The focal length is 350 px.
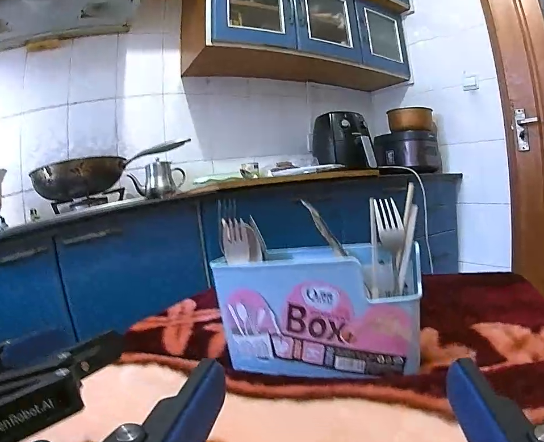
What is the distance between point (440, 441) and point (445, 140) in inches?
65.02

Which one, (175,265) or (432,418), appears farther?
(175,265)

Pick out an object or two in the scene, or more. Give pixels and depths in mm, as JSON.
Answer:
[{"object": "knife", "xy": [325, 230], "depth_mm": 324}]

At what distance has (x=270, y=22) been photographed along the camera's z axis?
1.205m

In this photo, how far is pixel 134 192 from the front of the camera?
1.243 m

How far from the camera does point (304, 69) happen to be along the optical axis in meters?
1.457

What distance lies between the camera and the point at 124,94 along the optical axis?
1.237 metres

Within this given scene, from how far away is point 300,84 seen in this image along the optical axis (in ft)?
5.397

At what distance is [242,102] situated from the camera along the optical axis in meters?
1.494

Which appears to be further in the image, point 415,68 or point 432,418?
point 415,68

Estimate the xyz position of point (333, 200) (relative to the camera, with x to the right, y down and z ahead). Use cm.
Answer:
(19.6, -6.8, 110.9)

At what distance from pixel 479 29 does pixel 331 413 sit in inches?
68.20

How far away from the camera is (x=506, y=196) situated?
1.293 meters

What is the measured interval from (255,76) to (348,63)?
0.417 metres

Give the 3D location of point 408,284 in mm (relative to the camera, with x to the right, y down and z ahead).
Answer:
(127, 59, 305)

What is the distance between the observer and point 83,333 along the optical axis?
2.367ft

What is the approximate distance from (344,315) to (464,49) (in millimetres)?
1643

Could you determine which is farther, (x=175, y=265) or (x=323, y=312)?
(x=175, y=265)
